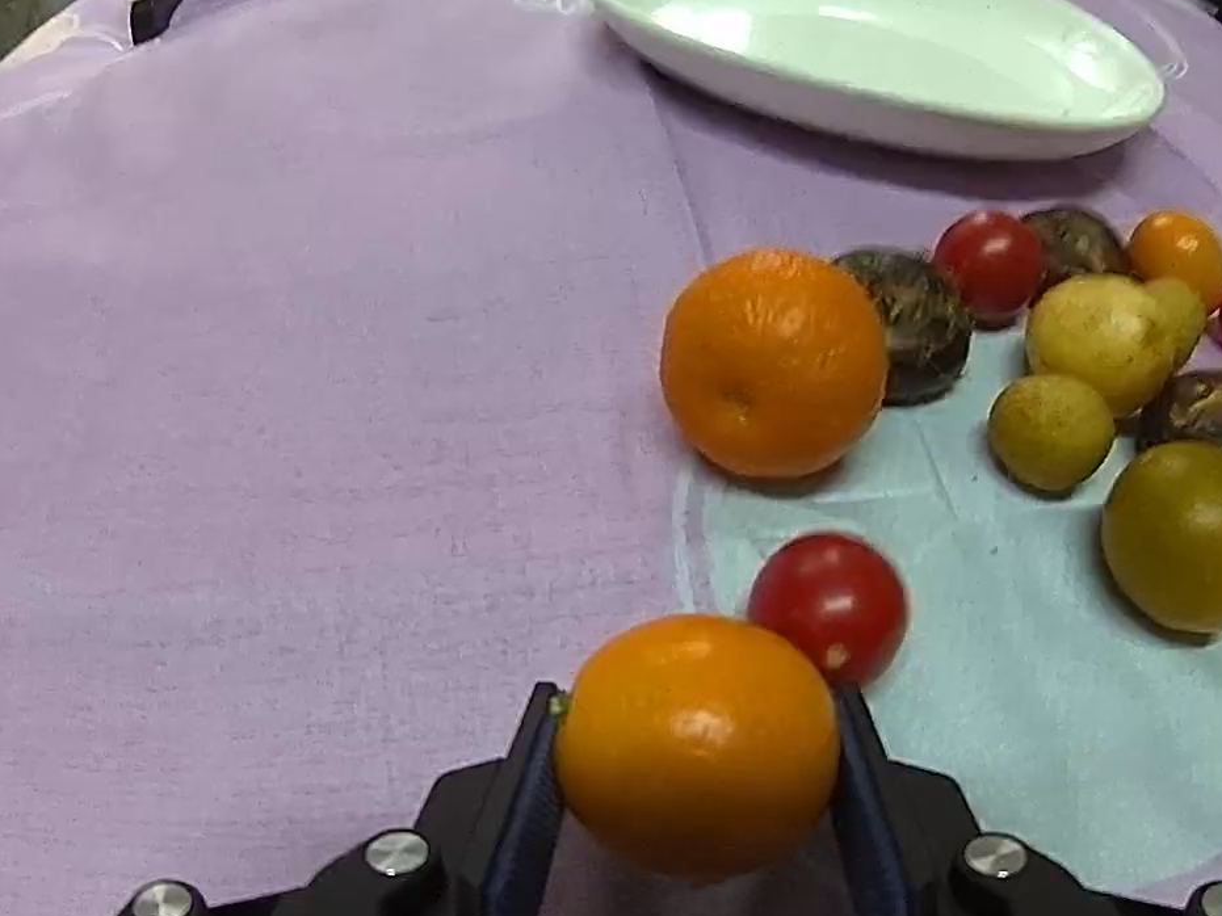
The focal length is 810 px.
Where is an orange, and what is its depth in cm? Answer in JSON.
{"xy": [696, 744], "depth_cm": 9.3}
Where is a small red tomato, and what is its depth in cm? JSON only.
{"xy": [827, 596], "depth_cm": 12.4}
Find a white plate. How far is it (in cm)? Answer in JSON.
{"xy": [857, 34], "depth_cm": 32.2}
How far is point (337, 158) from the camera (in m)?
0.234
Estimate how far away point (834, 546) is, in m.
0.131
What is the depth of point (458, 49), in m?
0.288
